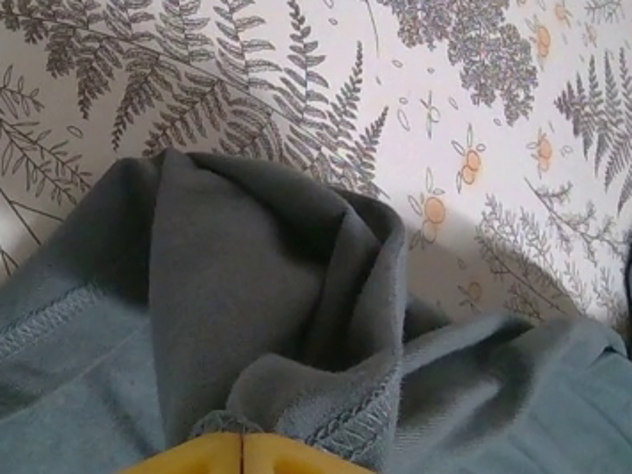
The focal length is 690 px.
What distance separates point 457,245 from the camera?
312mm

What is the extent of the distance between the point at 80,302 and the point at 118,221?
0.085 feet

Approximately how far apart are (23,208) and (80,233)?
0.017 metres

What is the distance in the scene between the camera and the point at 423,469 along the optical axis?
24.6cm

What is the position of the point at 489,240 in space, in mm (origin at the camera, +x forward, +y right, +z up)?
(328, 78, -1)

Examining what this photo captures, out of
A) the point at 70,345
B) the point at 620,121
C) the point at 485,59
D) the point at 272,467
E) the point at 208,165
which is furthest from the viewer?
the point at 620,121

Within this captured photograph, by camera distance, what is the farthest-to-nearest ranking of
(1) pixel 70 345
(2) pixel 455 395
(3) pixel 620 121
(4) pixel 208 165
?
1. (3) pixel 620 121
2. (2) pixel 455 395
3. (4) pixel 208 165
4. (1) pixel 70 345

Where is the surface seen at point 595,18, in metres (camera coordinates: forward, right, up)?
(0.409, 0.158, 0.124)

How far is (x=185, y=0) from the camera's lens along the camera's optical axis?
0.223 m

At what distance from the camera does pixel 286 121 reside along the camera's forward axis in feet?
0.820

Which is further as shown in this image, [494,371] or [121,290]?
[494,371]

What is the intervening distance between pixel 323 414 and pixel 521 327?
0.192 meters

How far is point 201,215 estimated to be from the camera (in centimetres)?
18.8

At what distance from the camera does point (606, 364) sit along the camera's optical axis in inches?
13.73

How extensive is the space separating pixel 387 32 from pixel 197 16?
0.094 m

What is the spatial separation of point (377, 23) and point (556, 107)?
0.443 feet

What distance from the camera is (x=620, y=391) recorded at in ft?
1.185

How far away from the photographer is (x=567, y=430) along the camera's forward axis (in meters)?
0.342

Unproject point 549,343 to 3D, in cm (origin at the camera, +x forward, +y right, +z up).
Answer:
(28.1, 8.9, -4.1)

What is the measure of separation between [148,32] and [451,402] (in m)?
0.162

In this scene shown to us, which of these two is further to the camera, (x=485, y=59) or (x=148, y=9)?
(x=485, y=59)

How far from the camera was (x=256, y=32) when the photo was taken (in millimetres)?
242

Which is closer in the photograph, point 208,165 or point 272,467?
point 272,467
